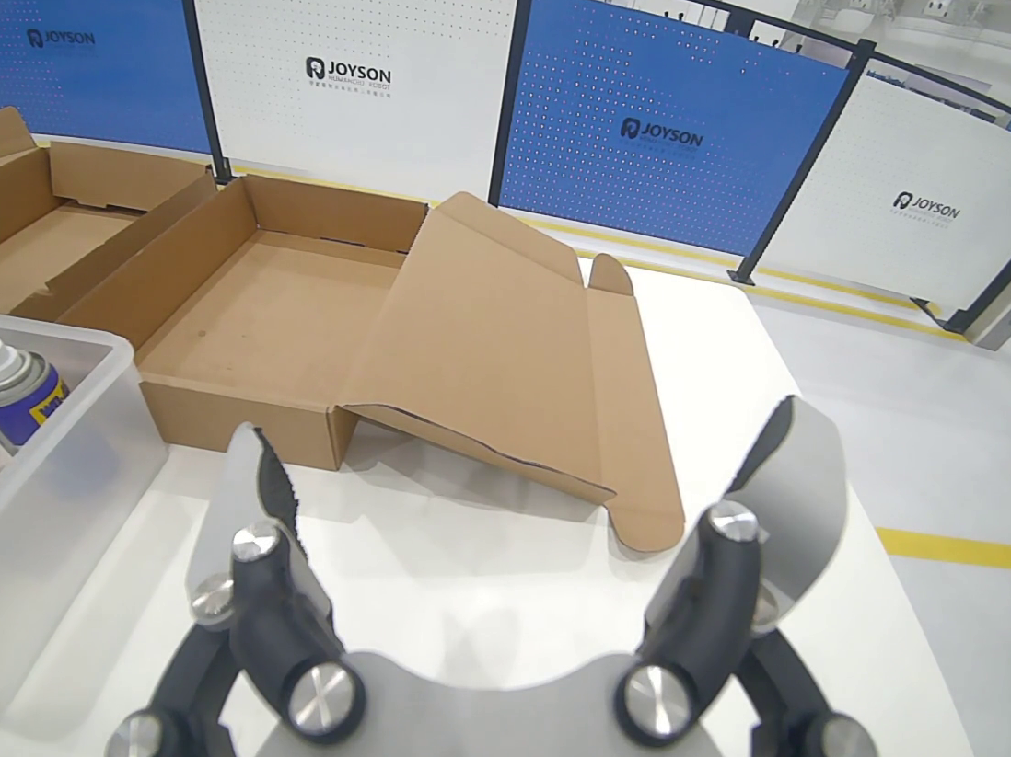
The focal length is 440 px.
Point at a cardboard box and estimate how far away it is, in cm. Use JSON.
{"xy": [293, 309], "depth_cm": 43.2}
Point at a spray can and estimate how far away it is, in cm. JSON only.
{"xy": [18, 380], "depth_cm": 23.3}
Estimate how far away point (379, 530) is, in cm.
29.5
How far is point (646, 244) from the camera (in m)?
2.48
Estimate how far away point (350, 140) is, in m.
2.22
